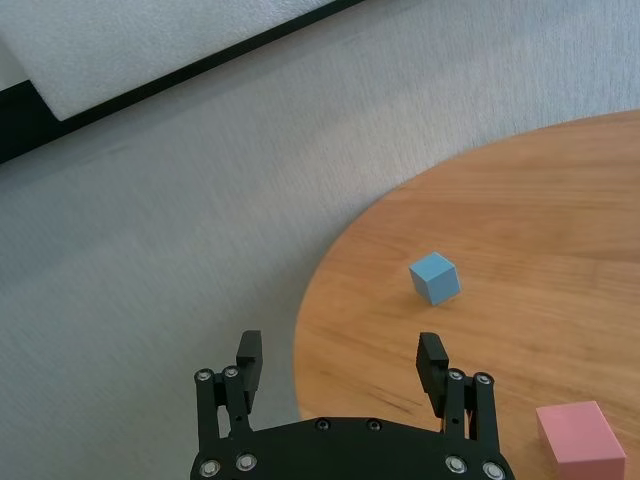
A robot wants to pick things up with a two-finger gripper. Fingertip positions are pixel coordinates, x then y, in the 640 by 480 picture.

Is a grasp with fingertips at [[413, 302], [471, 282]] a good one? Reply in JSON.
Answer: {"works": true}

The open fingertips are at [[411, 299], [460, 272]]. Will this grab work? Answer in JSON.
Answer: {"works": true}

